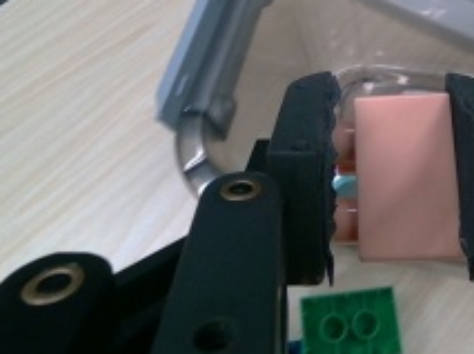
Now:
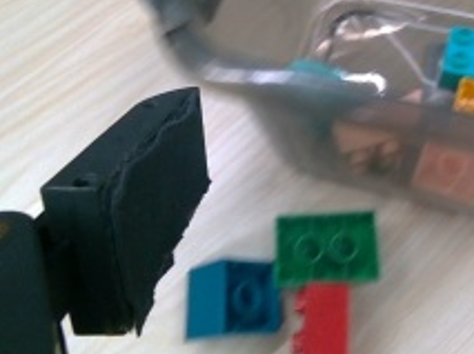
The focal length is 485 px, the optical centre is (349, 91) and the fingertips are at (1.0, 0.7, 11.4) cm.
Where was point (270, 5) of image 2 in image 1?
[279, 79]
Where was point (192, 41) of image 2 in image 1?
[209, 167]
